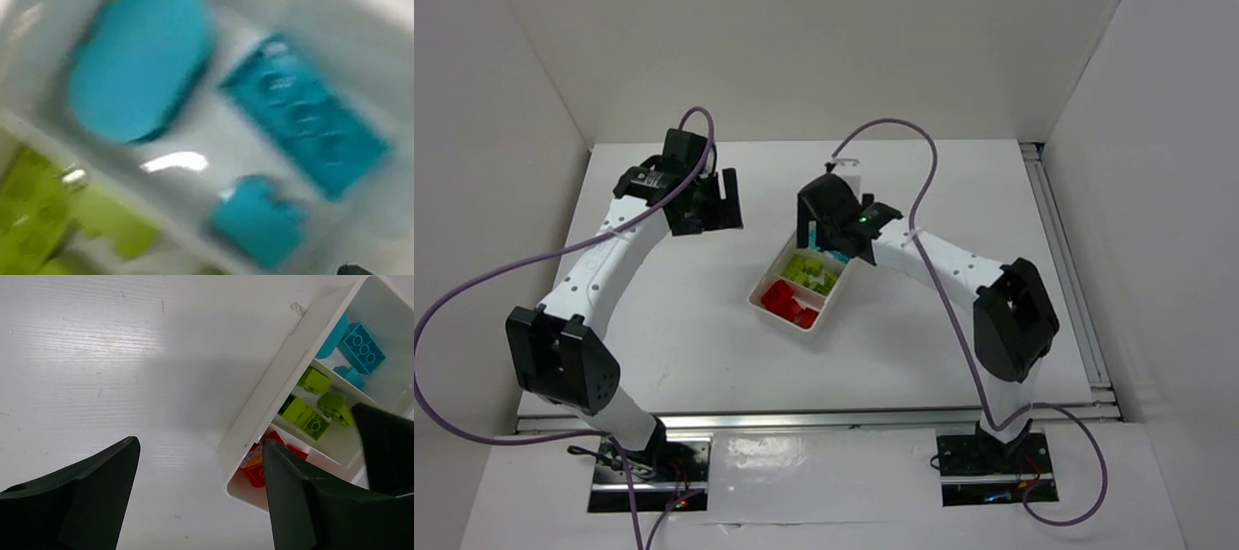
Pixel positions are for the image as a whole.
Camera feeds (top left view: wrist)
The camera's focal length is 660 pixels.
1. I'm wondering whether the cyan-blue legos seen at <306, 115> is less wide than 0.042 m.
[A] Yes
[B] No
[A] Yes
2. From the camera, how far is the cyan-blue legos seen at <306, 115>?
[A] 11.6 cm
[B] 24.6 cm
[B] 24.6 cm
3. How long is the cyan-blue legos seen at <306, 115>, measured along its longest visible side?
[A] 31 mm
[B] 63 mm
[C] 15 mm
[B] 63 mm
